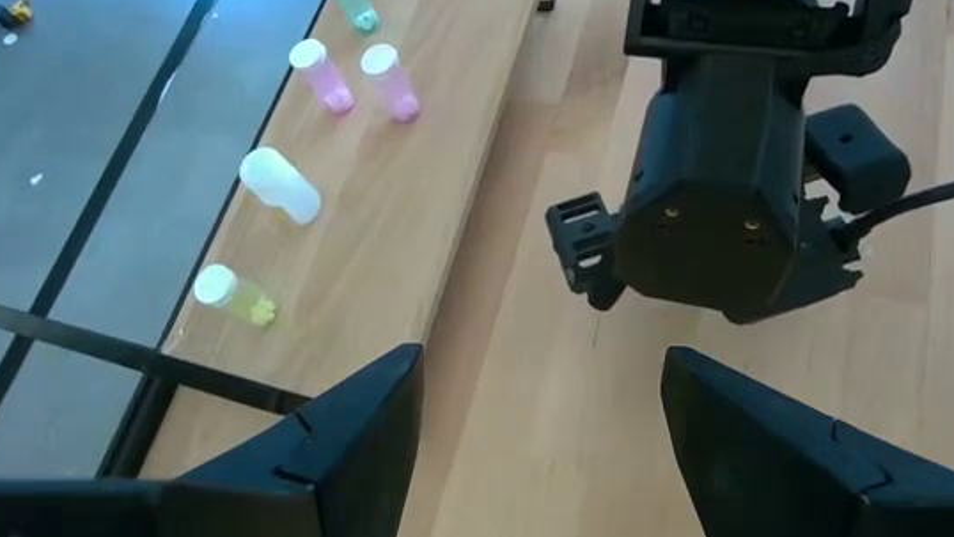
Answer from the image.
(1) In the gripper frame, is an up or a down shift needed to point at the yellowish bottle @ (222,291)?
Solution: down
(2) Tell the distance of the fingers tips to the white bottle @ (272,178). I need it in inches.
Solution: 13.3 inches
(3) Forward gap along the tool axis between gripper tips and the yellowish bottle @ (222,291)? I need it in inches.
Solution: 9.6 inches
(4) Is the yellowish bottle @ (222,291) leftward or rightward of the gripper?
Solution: left
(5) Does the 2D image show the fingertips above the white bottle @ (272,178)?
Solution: no
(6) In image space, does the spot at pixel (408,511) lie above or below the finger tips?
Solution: below
